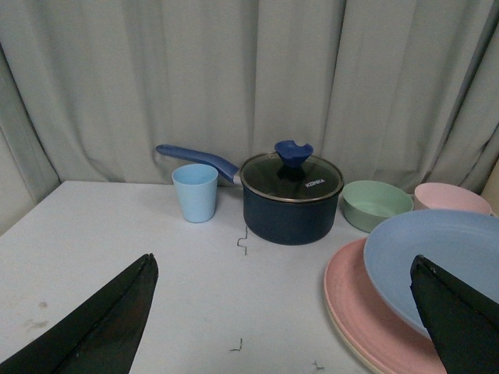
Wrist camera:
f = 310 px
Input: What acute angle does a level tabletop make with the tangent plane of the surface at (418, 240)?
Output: 30 deg
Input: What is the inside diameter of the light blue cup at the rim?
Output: 3 inches
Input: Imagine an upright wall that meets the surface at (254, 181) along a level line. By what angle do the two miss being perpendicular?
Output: 3 deg
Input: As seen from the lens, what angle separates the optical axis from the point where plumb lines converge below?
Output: 60 deg
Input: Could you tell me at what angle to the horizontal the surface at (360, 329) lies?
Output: 15 deg
